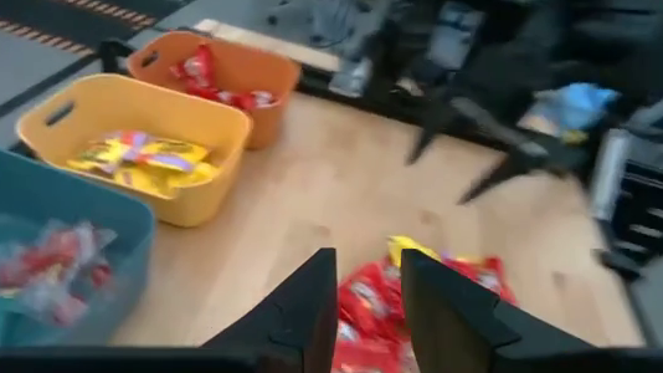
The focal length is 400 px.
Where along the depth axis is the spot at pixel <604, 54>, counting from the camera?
12.9 in.

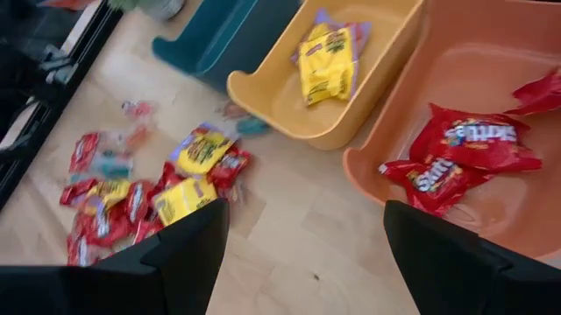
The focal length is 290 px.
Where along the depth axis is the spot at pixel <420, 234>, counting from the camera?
3.3 in.

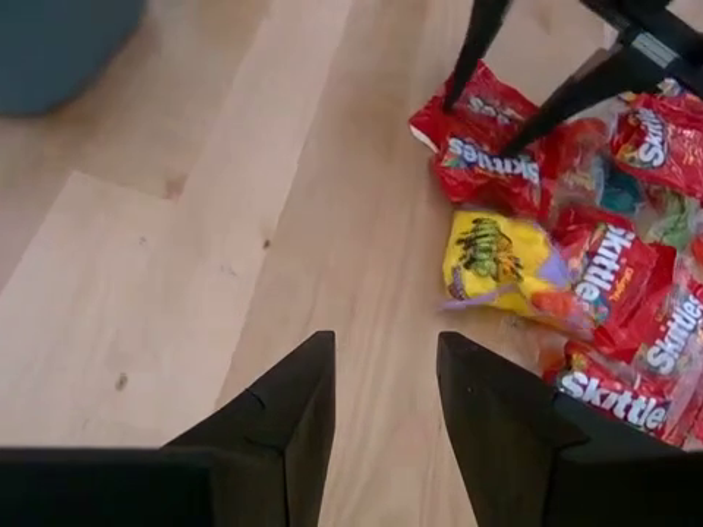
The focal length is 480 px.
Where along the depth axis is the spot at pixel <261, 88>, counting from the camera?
10.1 in.

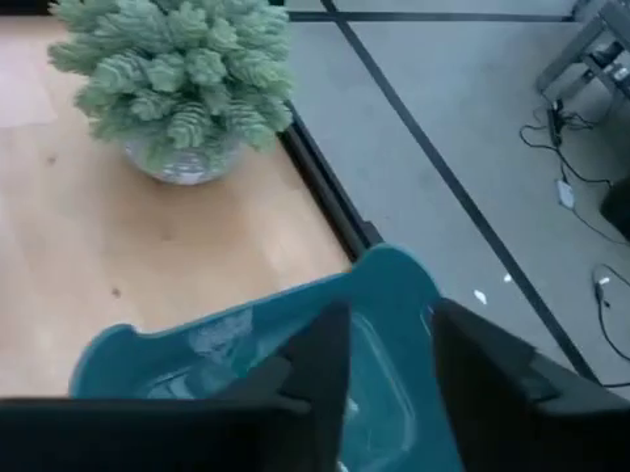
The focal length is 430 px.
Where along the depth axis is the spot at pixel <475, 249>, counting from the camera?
62.8 in.

